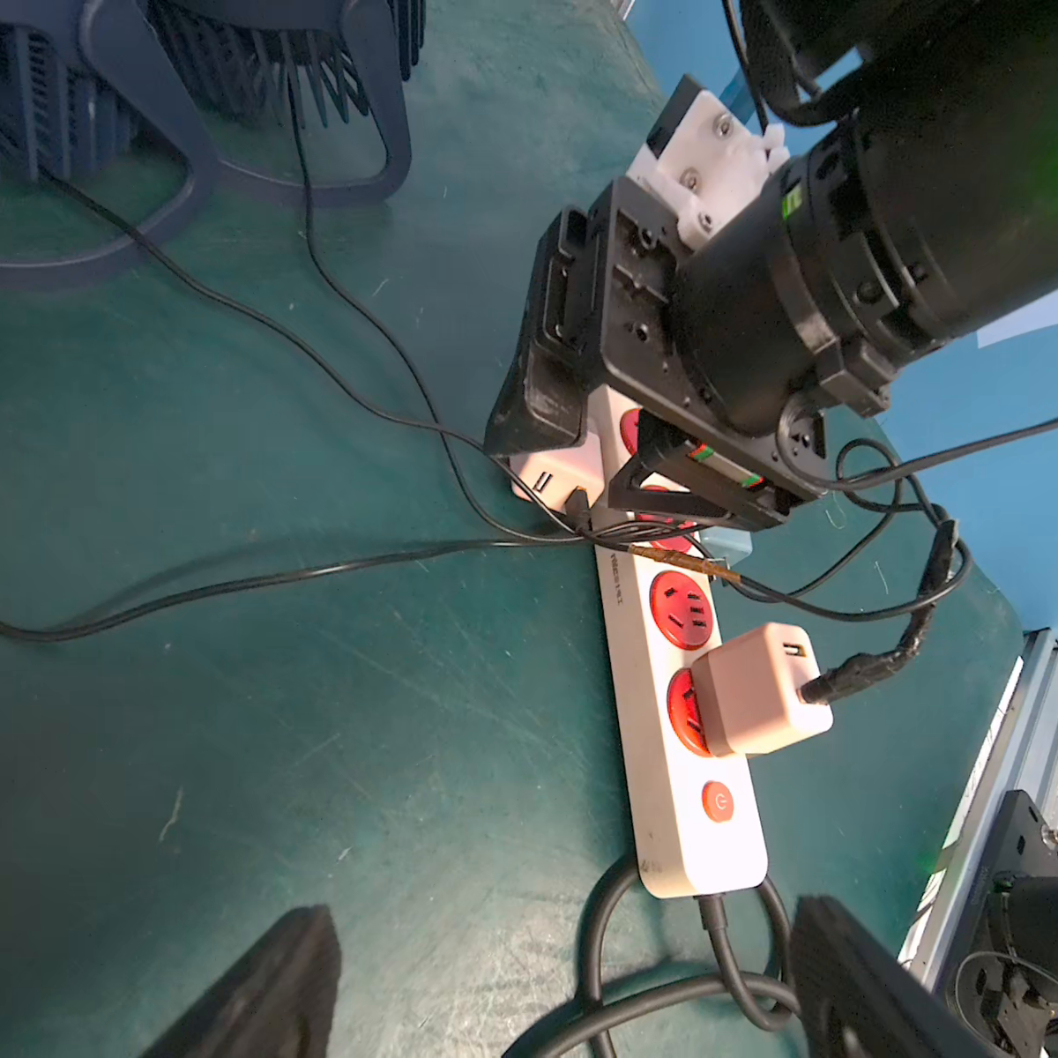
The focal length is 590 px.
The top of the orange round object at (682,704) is 3.1 centimetres above the table.
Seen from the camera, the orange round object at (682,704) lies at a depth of 25.0 centimetres.
